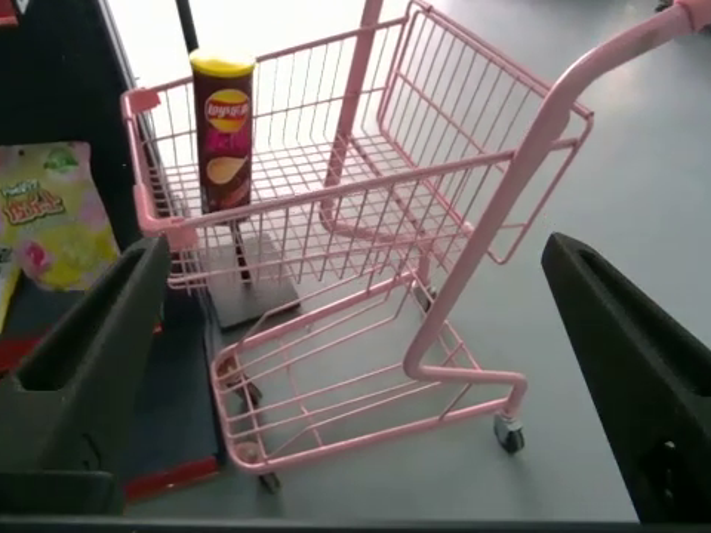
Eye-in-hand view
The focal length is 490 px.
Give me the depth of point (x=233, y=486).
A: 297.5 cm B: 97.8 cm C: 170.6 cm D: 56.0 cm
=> B
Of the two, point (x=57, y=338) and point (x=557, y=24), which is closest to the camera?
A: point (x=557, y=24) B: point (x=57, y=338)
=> B
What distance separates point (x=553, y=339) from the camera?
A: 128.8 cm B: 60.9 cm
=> A
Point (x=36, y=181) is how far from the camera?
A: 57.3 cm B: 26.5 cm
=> A
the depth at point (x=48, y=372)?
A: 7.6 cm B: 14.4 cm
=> A
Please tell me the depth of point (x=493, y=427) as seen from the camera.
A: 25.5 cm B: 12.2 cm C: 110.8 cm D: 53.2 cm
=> C
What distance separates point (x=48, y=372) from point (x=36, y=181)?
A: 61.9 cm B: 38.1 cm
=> A
